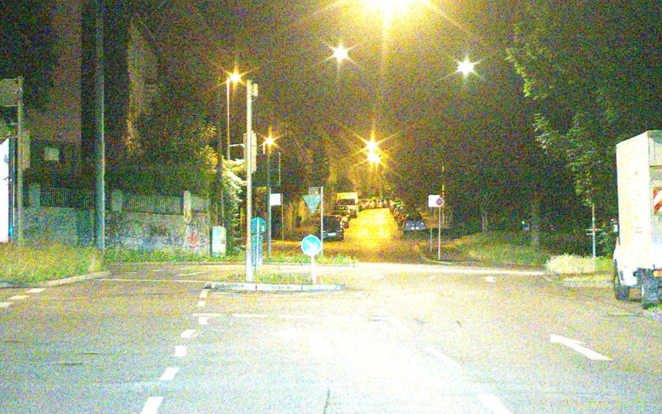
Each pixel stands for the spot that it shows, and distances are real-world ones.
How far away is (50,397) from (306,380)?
289 cm

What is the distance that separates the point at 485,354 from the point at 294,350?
2185 millimetres

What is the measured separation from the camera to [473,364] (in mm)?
20155

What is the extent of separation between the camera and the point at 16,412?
14.9 metres

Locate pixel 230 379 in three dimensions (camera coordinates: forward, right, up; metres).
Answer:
(18.01, -0.95, -1.61)

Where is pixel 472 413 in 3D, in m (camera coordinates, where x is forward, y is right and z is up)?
(15.24, 1.13, -1.65)

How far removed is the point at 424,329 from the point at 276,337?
3239mm

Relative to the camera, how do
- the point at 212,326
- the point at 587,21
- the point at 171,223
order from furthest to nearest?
the point at 171,223
the point at 587,21
the point at 212,326

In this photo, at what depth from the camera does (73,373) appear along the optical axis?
60.9 feet

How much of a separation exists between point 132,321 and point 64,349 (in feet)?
18.1

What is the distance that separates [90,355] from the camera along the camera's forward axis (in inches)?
812

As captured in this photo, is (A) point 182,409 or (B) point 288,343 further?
(B) point 288,343

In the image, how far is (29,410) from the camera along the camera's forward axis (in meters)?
15.2

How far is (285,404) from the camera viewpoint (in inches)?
623

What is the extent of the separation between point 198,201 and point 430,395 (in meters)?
56.8

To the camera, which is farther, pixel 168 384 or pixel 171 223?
pixel 171 223

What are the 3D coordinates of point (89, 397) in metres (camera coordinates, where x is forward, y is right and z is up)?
(16.31, -2.06, -1.61)

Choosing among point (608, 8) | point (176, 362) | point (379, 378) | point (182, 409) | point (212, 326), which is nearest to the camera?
point (182, 409)

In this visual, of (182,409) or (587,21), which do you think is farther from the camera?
(587,21)

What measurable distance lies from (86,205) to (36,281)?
3034 cm

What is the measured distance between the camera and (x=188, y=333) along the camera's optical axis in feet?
80.3

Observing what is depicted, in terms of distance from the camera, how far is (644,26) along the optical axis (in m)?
42.2

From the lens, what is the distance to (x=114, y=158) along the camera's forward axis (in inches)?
2717
